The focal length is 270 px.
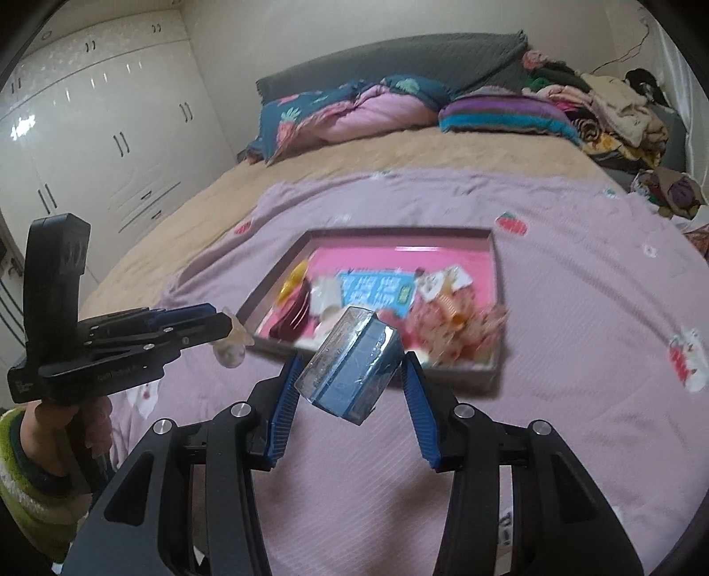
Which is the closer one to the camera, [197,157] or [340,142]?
[340,142]

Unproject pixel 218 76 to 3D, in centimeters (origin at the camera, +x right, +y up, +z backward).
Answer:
(-134.8, 216.7, -184.8)

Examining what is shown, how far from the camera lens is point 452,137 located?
34.31 inches

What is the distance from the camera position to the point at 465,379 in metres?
0.210

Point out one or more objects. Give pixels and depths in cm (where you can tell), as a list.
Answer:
- clear plastic box (349, 361)
- tan blanket (354, 155): 94.2 cm

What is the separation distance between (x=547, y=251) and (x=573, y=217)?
145 millimetres

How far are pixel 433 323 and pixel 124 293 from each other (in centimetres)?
87.6

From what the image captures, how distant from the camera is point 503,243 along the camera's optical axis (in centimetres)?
34.9

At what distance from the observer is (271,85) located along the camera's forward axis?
5.754 feet

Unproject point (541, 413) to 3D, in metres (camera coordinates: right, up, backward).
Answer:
(0.165, -0.107, -0.177)

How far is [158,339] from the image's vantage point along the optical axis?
128 millimetres

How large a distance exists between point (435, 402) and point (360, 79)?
2154 mm

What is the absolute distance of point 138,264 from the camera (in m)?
0.774

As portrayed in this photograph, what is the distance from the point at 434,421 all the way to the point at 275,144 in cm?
144.7

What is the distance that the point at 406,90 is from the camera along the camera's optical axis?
98.6cm

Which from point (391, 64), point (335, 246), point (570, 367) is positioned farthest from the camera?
point (391, 64)

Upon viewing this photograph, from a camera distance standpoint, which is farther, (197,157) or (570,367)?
(197,157)

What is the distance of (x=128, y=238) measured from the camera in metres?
1.619
